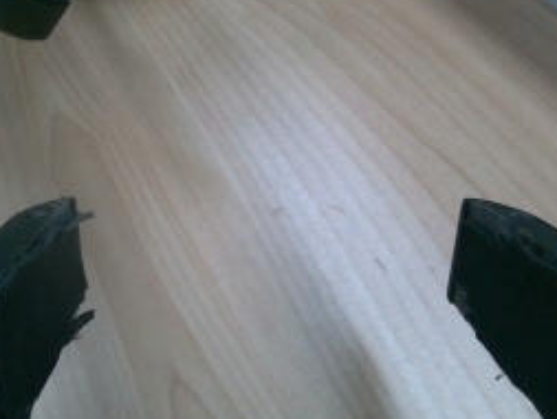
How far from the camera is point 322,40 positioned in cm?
21.6

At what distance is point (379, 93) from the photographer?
0.665 ft

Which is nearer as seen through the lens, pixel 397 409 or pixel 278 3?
pixel 397 409

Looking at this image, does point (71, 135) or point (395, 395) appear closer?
point (395, 395)

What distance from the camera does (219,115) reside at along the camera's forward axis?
0.201m

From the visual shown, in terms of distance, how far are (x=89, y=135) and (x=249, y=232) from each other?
0.085 meters

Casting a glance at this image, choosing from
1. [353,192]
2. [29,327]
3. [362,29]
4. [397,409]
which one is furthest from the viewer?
[362,29]

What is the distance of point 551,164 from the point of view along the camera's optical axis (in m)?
0.186

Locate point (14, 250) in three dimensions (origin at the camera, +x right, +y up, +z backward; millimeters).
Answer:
(-42, -6, -71)

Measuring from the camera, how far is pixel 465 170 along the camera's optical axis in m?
0.186

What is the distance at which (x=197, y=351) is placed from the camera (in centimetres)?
16.0

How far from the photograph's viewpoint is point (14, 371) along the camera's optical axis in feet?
0.221

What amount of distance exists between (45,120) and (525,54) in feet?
0.683

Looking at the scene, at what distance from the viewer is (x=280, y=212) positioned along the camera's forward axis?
0.595 ft

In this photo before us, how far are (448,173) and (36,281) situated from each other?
0.154 m

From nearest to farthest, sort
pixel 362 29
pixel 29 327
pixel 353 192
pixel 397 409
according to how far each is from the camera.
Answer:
1. pixel 29 327
2. pixel 397 409
3. pixel 353 192
4. pixel 362 29

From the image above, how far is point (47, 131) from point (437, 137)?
0.163 meters

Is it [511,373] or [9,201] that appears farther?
[9,201]

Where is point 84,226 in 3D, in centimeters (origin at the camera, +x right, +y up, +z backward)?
(-7.6, -0.7, -18.2)

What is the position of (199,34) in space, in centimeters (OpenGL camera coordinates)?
(-3.8, 8.3, -22.2)

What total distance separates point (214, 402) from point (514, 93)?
0.164 metres

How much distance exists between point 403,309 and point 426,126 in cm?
7.4

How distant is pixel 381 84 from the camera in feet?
0.671
